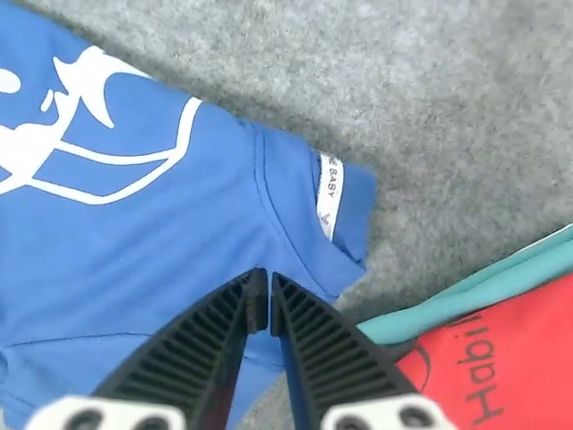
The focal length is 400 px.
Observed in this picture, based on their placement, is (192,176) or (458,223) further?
(458,223)

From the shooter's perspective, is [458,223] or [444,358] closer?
[444,358]

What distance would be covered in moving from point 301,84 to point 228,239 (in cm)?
8.1

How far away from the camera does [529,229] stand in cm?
22.2

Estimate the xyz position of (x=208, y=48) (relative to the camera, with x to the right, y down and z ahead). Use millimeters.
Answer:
(-40, -75, 183)

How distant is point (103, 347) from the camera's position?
0.610 feet

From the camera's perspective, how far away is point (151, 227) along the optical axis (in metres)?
0.186

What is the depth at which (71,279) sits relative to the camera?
180 mm

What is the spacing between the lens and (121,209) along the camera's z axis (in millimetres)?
184

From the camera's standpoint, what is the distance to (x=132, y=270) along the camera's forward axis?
185 mm

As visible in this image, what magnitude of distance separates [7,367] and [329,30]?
216mm

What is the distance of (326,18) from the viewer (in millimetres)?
186

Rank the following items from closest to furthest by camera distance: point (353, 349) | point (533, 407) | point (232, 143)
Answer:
point (353, 349), point (232, 143), point (533, 407)

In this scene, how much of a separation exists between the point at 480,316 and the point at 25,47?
233mm

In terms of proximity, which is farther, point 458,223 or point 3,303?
point 458,223

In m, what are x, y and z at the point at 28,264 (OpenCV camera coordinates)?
(-0.119, 0.022, 0.180)

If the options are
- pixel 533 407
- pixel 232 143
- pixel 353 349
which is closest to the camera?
pixel 353 349

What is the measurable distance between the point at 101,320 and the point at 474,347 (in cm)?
17.3

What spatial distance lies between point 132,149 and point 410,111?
132 millimetres

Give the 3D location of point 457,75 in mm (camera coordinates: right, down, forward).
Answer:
(79, -68, 197)

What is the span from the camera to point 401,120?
0.654ft

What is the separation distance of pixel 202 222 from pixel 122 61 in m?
0.080

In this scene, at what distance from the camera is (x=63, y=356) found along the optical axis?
18.5cm
